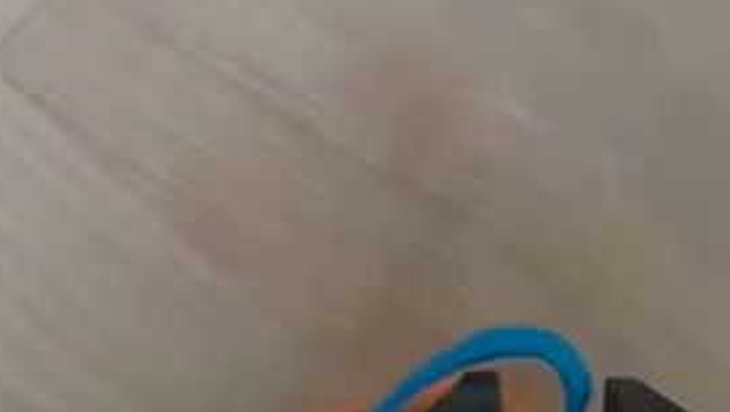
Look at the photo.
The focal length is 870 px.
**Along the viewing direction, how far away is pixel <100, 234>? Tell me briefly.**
The camera depth at pixel <100, 234> is 12.8 cm.

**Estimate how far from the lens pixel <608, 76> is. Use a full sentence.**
From where the picture was taken, pixel <608, 76> is about 12.4 cm away.

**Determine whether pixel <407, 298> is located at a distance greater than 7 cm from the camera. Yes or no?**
yes

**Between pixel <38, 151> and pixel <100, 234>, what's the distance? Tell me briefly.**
The straight-line distance between pixel <38, 151> and pixel <100, 234> is 1.4 cm.

